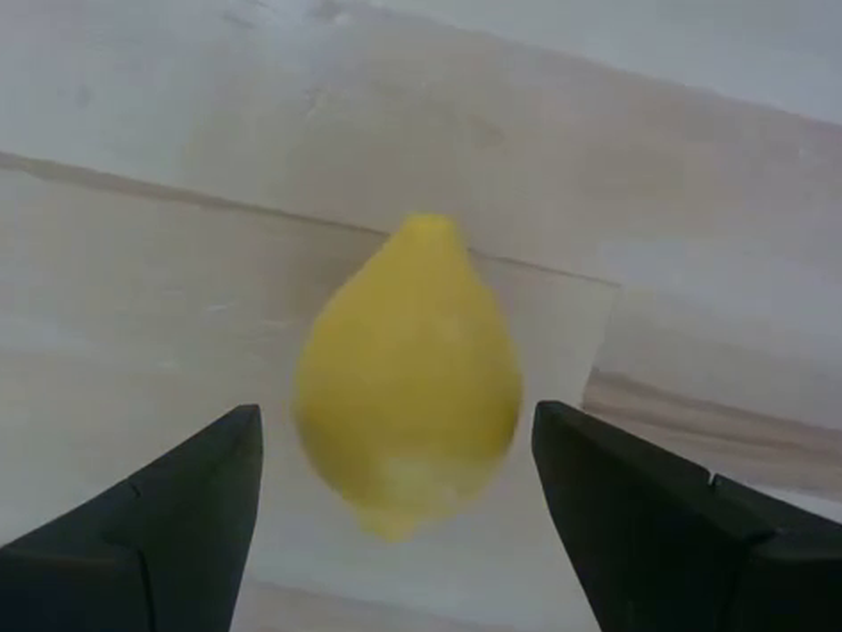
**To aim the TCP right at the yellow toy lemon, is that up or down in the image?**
Looks like up.

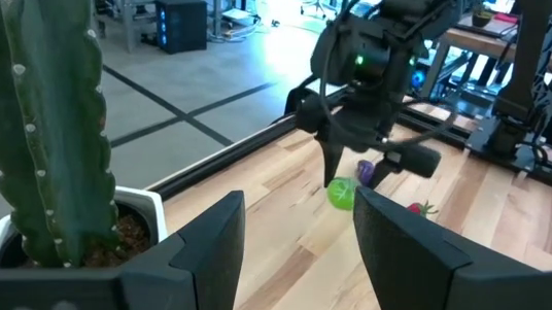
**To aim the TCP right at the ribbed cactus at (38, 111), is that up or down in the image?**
Looks like up.

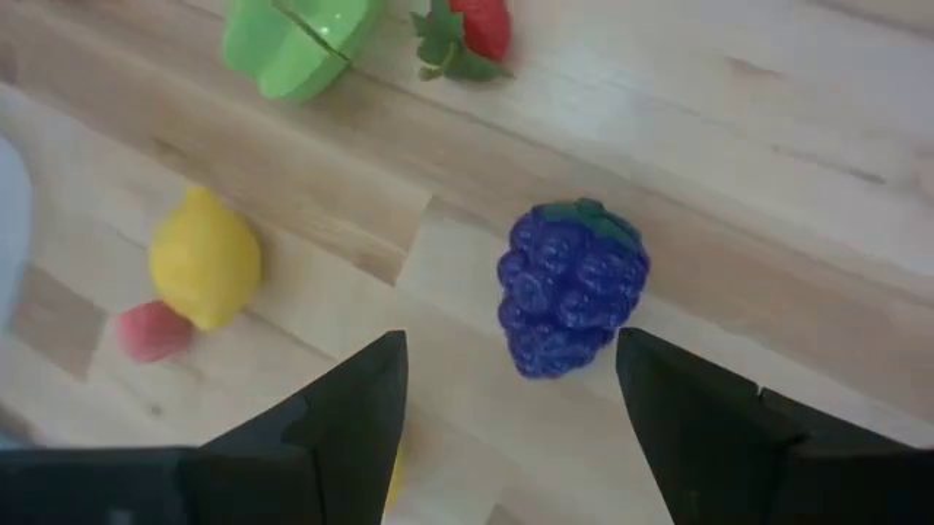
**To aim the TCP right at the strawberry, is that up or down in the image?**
Looks like up.

